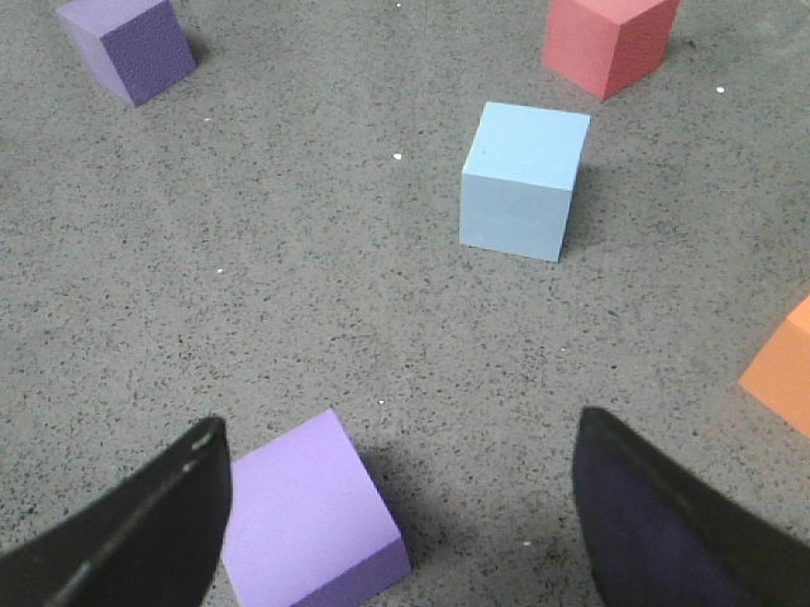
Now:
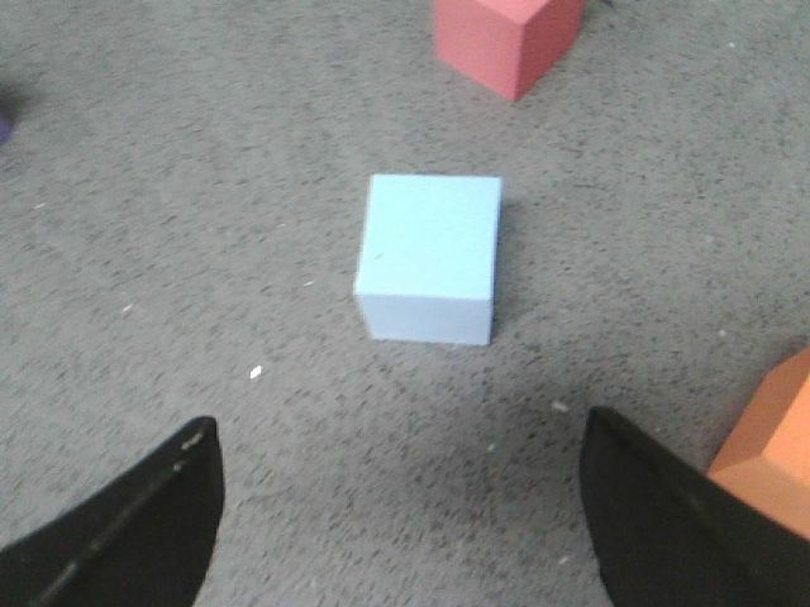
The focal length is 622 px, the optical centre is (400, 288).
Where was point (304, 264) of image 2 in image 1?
[412, 186]
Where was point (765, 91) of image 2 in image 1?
out of view
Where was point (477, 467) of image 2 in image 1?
[535, 345]
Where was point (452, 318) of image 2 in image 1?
[535, 216]
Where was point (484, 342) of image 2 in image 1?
[554, 258]
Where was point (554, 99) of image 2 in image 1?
[638, 103]
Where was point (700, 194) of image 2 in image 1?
[755, 183]
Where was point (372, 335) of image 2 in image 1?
[460, 241]
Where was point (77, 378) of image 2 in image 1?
[215, 236]
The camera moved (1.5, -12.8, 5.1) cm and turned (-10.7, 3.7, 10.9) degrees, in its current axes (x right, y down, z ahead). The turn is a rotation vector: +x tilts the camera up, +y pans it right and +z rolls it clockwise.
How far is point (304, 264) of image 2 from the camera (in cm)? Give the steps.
Same point in image 1: (412, 186)
Lens distortion: small
With the camera's turn undone = (412, 186) rotated by (10.7, -3.7, -10.9) degrees = (340, 65)
Parallax in y = 65 - 264 = -199 px
Pixels from centre = 65 - 288 = -223 px
Depth = (focal length * move down - pixels from centre * move ahead) / parallax = (622 * (-12.8) - (-223) * 5.1) / (-199) = (-7961.6 - (-1137.3)) / (-199) = -6824.3 / (-199) = 34.3 cm
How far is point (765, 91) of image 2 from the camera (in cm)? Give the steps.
Same point in image 1: out of view, so can't triangulate
Estimated depth ≈ 35.7 cm
